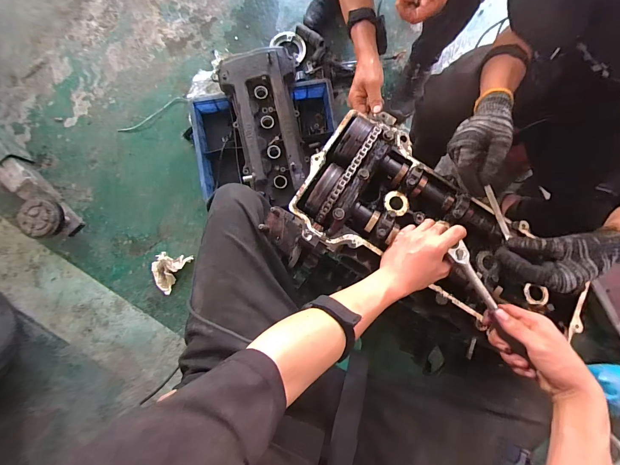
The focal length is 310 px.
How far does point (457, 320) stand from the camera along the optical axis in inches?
18.52

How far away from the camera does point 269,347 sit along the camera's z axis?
0.304 m

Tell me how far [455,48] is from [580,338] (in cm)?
105.5

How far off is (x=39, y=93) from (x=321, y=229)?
119.4 cm

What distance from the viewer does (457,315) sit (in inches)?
18.53

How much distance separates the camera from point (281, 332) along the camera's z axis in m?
0.318

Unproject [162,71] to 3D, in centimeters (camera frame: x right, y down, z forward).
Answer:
(-49.8, -54.7, 104.1)

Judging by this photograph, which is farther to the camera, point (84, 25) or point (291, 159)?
point (84, 25)

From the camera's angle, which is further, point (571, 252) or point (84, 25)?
point (84, 25)

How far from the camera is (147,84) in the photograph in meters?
1.036

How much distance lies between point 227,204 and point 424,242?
31.1 cm

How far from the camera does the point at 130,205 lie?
1020 millimetres

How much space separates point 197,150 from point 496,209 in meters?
0.780

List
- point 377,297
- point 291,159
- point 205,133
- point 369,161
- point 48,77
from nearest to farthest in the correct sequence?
point 377,297 < point 369,161 < point 291,159 < point 205,133 < point 48,77

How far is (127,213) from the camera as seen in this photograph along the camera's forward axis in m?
1.014

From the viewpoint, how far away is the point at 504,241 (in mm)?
456

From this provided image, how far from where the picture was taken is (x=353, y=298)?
376 millimetres

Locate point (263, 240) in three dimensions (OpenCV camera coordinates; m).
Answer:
(-0.076, 0.014, 0.503)

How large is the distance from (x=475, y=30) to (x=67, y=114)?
1.443 meters

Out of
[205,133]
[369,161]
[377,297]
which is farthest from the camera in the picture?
[205,133]

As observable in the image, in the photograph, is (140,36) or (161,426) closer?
(161,426)

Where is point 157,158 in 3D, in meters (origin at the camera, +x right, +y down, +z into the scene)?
(-0.482, -0.235, 0.971)

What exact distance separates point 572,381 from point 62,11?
1.658 m
